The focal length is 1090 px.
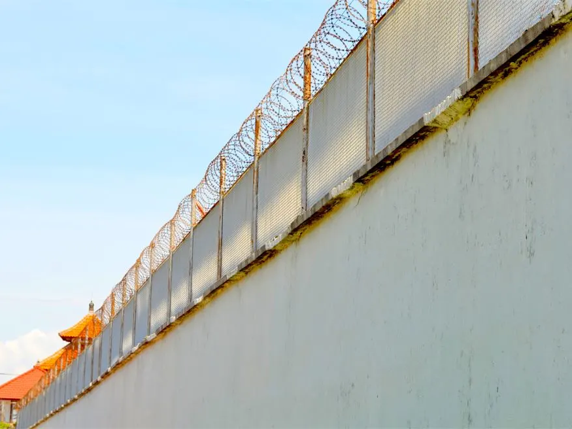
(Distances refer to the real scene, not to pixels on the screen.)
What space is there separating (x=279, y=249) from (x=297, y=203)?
0.41 m

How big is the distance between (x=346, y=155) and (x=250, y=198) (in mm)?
2660

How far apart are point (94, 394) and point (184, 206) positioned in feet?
25.8

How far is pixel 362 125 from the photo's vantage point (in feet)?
24.7

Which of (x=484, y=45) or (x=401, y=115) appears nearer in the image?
(x=484, y=45)

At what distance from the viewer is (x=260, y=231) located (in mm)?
9789

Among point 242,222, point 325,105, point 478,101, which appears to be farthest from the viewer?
point 242,222

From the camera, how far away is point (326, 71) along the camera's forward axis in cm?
838

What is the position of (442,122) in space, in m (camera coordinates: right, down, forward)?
(0.85, -0.50, 5.89)

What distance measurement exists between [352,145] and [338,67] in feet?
2.50

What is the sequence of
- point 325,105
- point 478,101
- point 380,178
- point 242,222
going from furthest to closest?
point 242,222 → point 325,105 → point 380,178 → point 478,101

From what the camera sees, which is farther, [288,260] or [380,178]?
[288,260]

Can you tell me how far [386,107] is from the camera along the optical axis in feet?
23.4

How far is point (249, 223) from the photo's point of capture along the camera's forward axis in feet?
33.7

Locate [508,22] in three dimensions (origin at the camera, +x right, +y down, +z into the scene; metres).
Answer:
(1.13, -0.97, 5.55)

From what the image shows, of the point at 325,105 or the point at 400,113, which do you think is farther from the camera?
the point at 325,105

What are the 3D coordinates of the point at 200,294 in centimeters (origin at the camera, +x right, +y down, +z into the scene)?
(-94, 88, 1199)

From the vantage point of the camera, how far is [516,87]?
5188 millimetres

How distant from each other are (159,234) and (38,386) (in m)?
20.0

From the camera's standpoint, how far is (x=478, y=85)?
550 cm

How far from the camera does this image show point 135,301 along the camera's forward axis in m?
16.3

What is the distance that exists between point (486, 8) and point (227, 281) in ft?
17.3

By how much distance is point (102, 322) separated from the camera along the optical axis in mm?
20061
